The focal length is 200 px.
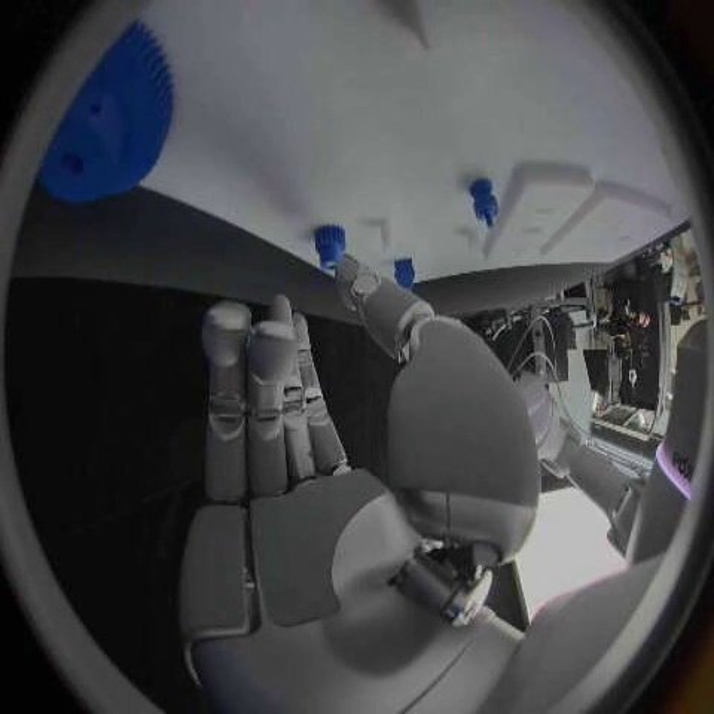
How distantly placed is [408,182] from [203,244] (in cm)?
14.4

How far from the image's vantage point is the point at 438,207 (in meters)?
0.11

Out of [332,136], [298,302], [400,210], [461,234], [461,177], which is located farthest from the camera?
[298,302]

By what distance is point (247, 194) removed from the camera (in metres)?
0.08

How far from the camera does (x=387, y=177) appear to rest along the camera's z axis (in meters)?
0.09

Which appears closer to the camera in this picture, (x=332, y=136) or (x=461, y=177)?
(x=332, y=136)

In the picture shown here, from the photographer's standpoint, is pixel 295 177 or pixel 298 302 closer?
pixel 295 177

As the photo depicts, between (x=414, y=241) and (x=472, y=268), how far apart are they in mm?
115

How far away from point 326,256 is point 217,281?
0.15 m

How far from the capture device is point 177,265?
131 millimetres

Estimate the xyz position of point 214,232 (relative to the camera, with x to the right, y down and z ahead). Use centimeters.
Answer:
(-9.3, -6.8, 10.9)

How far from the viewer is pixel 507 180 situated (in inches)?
2.95

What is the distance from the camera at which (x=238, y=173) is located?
0.225 ft

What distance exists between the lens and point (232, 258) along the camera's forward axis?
0.15 meters

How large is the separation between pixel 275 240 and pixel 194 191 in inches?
2.69

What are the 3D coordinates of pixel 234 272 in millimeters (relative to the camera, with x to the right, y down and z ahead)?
(-119, -68, 178)

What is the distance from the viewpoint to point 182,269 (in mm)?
141
